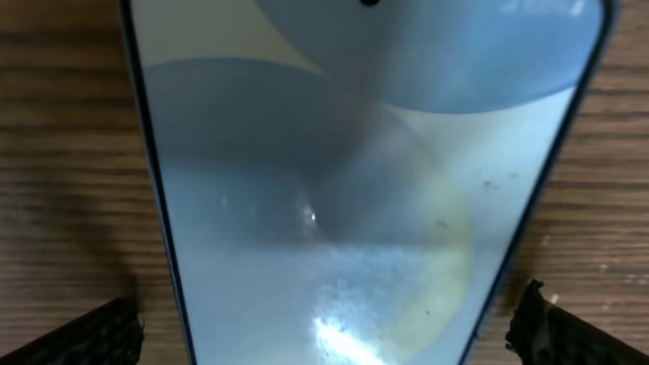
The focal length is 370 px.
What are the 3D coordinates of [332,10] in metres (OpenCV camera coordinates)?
(0.001, -0.029, 0.061)

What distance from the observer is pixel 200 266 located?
88 mm

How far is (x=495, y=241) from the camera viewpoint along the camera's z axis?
8.7 centimetres

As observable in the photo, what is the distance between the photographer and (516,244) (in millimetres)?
89

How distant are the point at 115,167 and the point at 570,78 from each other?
0.303 ft

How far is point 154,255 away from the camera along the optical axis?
8.9 cm

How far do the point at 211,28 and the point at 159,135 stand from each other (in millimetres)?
23

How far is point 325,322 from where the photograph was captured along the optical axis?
9.7cm

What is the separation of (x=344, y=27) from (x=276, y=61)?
1.3 cm

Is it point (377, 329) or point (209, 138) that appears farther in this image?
point (377, 329)

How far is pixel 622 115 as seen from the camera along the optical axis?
0.244ft

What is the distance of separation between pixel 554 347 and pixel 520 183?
0.040 m

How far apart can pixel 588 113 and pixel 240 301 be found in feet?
0.291

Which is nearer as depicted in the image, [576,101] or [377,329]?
[576,101]

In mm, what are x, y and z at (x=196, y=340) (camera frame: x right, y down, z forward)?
(-36, 45, 102)

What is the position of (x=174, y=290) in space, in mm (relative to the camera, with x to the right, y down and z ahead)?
(-39, 28, 95)

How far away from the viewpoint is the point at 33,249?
88 mm

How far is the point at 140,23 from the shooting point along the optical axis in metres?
0.063

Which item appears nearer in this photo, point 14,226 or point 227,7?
point 227,7

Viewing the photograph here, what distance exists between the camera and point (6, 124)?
7.2cm
